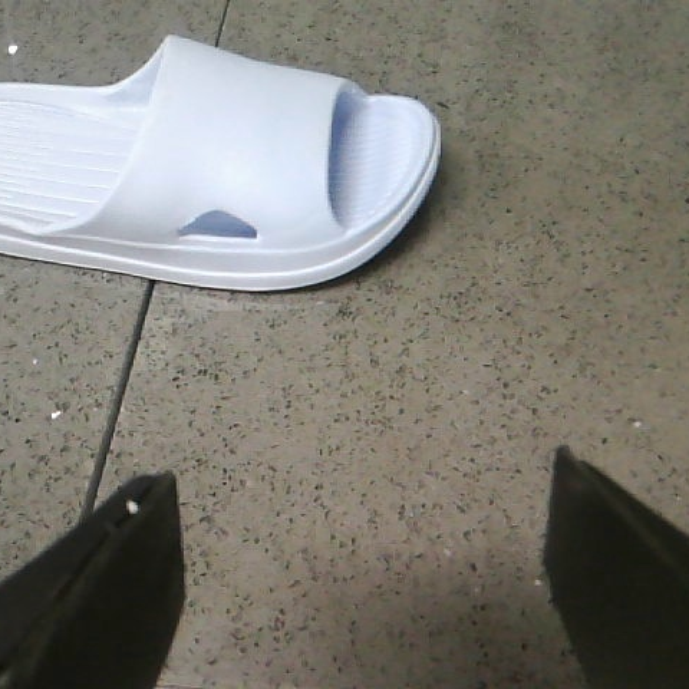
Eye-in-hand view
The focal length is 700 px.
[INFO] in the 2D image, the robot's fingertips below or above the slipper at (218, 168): below
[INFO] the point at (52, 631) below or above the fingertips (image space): below
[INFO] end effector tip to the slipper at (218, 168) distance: 0.194 meters
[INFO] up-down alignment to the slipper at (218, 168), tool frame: up by 0.032 meters
